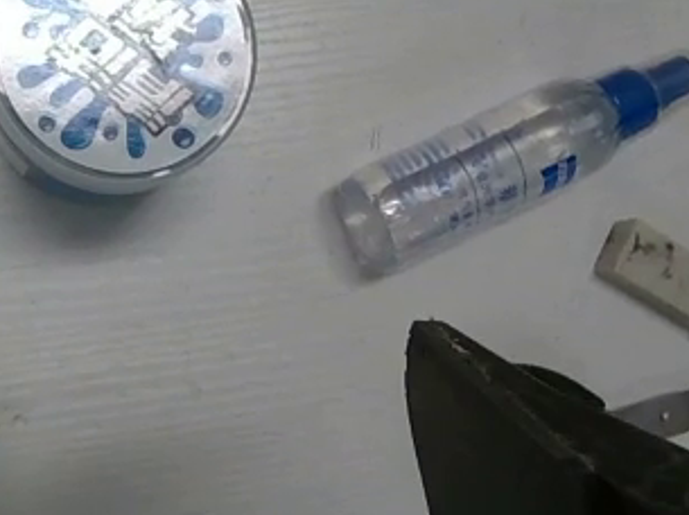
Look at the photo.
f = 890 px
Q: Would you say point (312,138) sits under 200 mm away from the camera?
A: no
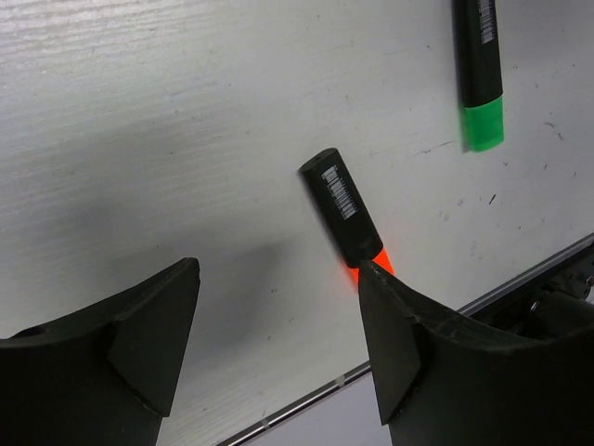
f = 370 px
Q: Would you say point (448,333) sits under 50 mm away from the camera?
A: no
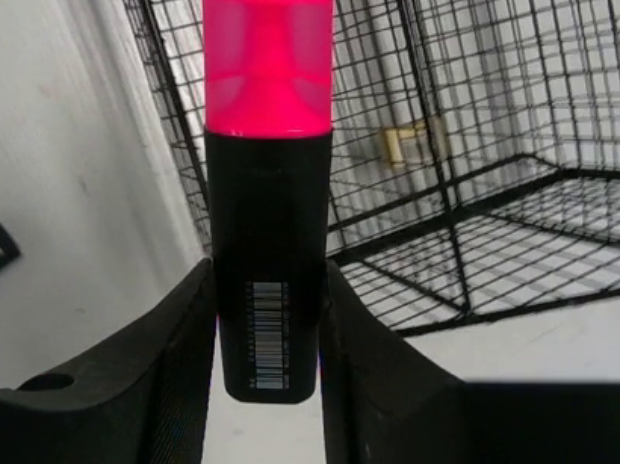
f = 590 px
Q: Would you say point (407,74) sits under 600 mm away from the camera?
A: yes
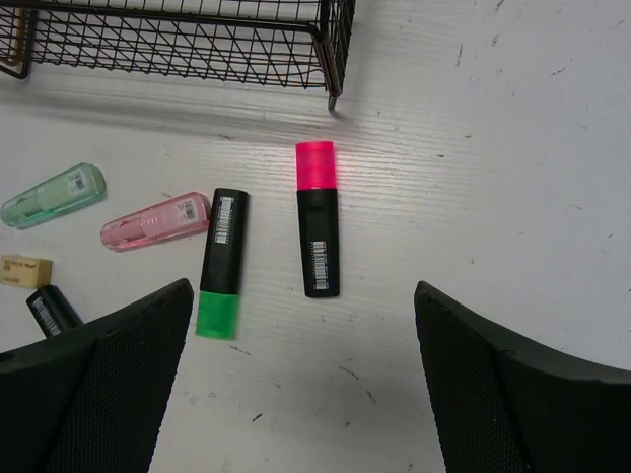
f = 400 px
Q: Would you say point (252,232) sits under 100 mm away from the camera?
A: no
